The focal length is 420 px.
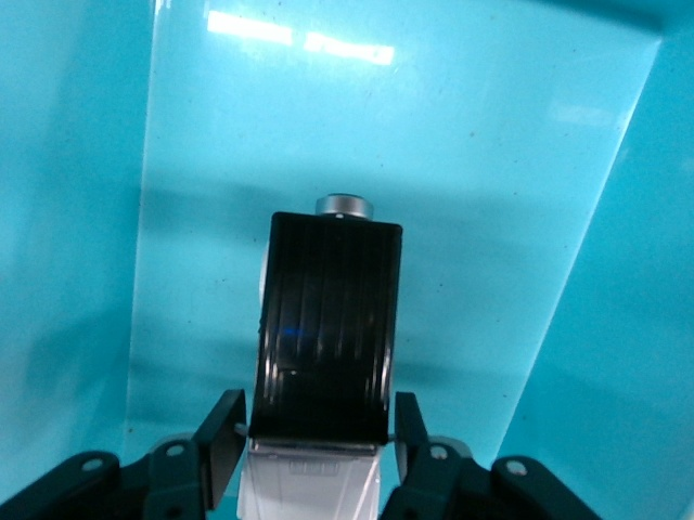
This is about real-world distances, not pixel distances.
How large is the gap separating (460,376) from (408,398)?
98 millimetres

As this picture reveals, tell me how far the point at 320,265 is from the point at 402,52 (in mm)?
109

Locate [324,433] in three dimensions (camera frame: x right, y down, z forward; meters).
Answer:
(-0.008, 0.055, 0.132)

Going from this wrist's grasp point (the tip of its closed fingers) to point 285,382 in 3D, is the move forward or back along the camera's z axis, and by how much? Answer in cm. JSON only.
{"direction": "back", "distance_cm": 3.0}

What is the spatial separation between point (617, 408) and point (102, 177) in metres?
0.230

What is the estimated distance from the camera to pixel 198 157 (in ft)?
0.629

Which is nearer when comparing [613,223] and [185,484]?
[185,484]

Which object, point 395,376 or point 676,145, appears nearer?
point 676,145

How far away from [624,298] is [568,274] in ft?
0.126

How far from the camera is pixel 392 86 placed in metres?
0.187

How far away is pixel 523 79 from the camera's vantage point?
189 millimetres

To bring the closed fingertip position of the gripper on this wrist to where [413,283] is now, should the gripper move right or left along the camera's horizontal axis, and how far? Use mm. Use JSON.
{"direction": "right", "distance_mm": 44}

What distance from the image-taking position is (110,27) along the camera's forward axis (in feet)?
0.480

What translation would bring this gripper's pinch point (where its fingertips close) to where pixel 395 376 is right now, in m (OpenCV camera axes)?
(0.036, 0.004, 0.069)

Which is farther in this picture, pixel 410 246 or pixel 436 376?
pixel 436 376

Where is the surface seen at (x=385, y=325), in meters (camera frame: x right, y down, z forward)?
(0.012, 0.021, 0.136)

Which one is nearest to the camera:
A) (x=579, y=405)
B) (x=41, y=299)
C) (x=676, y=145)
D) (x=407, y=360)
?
(x=41, y=299)

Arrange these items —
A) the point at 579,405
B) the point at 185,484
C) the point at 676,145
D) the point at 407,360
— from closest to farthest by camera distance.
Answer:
the point at 185,484
the point at 676,145
the point at 579,405
the point at 407,360

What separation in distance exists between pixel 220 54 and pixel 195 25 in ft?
0.048

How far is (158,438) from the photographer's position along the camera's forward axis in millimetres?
237

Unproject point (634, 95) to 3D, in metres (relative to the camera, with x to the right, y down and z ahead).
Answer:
(0.133, -0.077, 0.193)

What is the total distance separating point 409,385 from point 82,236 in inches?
6.84

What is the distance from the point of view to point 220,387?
0.229 metres

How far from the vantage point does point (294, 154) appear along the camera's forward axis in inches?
7.62

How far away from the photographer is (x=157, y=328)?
0.216 m

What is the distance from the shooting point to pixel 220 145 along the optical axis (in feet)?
0.625

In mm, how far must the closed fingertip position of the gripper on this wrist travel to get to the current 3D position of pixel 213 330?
85
